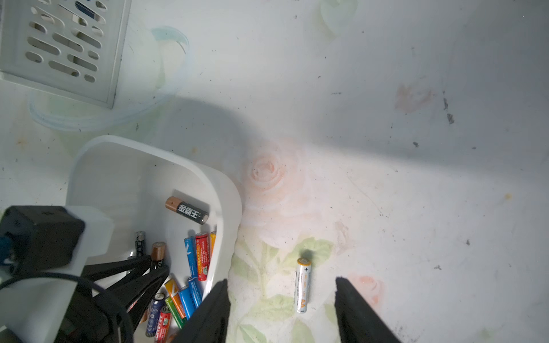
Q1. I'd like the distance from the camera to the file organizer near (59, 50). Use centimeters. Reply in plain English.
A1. 19.3 centimeters, roughly.

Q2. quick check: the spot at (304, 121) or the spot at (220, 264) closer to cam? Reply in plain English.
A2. That's the spot at (220, 264).

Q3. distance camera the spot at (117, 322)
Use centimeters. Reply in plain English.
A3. Roughly 14.4 centimeters from the viewpoint.

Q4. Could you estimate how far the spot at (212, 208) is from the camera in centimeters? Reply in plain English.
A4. About 22.4 centimeters from the camera.

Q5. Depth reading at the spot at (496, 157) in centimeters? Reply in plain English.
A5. It's roughly 16.2 centimeters from the lens.

